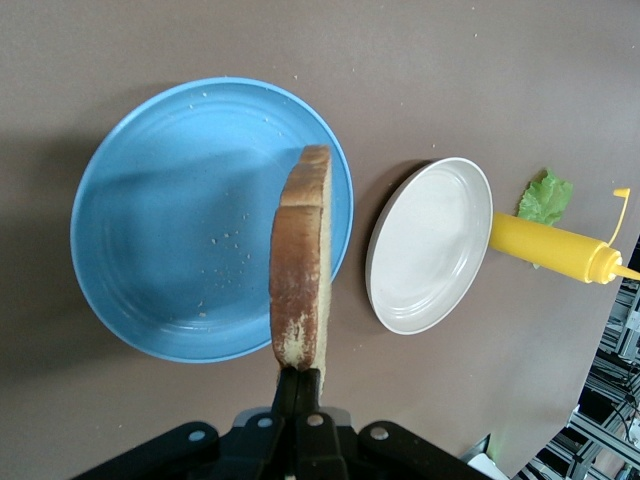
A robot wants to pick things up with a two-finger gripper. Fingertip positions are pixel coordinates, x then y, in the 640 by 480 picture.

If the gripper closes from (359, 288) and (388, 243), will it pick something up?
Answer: No

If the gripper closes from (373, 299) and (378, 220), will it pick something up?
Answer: No

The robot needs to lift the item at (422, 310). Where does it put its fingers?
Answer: [[343, 286], [404, 239]]

